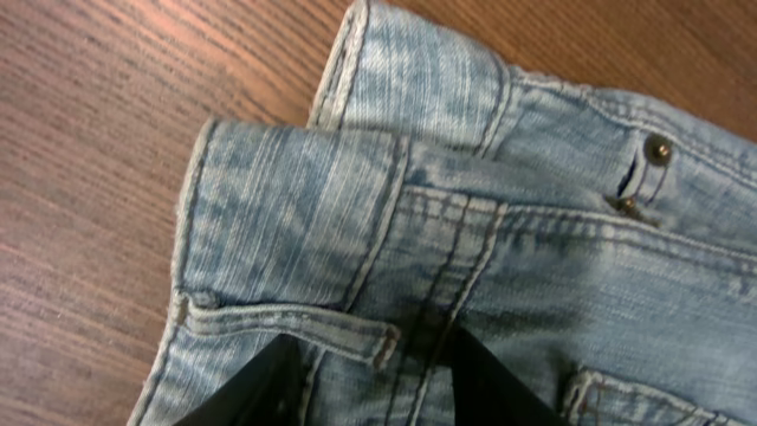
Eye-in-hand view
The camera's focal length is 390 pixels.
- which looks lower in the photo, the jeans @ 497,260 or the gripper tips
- the gripper tips
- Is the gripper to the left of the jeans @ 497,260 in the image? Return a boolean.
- true
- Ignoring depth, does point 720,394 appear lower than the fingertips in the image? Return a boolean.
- true
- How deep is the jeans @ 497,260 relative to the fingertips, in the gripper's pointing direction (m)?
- 0.012 m
